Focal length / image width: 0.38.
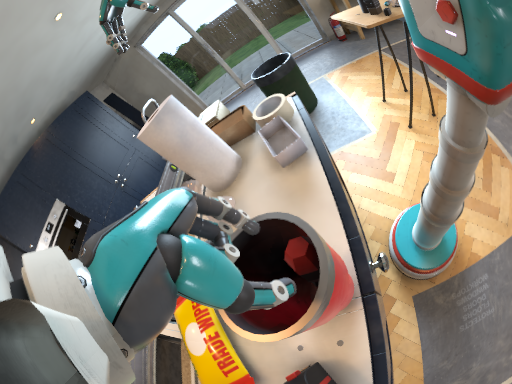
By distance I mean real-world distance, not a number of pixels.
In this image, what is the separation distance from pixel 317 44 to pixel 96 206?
13.300 ft

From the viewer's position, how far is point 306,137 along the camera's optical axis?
0.426 metres

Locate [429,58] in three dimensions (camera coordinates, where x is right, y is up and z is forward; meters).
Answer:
(0.253, 0.195, 0.156)

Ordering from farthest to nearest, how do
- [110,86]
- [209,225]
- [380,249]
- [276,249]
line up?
1. [110,86]
2. [380,249]
3. [276,249]
4. [209,225]

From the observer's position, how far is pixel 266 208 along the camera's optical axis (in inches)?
15.54

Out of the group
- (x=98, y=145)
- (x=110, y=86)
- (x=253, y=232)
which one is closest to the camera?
(x=253, y=232)

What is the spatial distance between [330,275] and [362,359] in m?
0.202

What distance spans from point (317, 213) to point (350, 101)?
5.707 feet

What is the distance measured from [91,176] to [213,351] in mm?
2279

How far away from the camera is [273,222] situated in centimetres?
14.9

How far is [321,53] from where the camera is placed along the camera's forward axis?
240.8cm

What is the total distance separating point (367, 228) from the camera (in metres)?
1.019

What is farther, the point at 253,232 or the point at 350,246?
the point at 350,246

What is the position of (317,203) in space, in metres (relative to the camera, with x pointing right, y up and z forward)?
(0.107, -0.020, 0.329)

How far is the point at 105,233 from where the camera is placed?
0.142ft

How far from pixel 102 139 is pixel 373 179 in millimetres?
2875

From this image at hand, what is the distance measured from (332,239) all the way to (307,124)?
0.296 meters

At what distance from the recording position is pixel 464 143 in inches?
7.89

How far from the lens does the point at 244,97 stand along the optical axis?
3085 mm

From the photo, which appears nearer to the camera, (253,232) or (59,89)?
(253,232)

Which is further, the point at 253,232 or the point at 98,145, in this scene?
the point at 98,145

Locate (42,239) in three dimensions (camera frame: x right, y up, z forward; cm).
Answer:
(-188.9, -42.0, 94.7)

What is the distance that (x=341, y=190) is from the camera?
318mm
